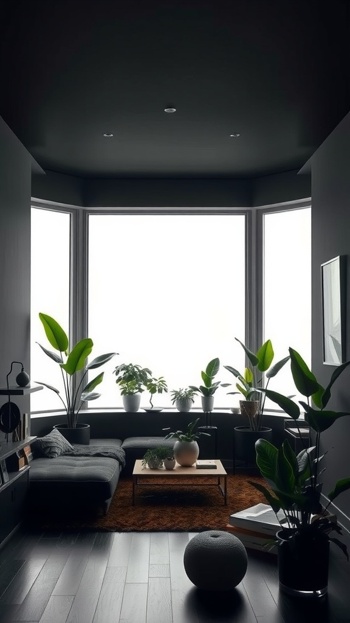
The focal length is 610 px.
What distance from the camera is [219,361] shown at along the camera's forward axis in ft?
22.7

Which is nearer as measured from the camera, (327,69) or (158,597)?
(158,597)

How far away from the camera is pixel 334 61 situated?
3.86 m

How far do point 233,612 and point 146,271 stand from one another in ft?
15.4

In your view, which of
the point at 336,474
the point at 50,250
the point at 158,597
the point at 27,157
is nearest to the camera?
the point at 158,597

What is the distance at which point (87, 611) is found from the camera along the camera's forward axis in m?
3.13

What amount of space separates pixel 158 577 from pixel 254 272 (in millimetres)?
4231

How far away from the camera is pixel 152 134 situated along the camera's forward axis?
5.51m

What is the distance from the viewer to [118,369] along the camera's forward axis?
6887 millimetres

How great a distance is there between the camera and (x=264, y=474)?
11.3 ft

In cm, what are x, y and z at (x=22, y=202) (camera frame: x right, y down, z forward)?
(-133, -95, 534)

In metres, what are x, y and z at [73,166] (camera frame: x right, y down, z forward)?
(-1.11, -1.58, 6.66)

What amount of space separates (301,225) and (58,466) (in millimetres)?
3664

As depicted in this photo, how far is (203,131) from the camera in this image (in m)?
5.45

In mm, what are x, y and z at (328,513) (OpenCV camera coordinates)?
(1029, 1351, 4098)

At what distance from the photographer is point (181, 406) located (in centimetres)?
689

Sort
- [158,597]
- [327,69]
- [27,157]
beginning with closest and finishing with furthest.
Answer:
[158,597]
[327,69]
[27,157]

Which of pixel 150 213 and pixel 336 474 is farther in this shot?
pixel 150 213

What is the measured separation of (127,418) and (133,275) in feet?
5.51

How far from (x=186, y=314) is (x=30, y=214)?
7.89 ft

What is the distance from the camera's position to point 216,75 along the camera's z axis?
4184 mm

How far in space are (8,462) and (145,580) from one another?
141 cm

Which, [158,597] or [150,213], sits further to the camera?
[150,213]
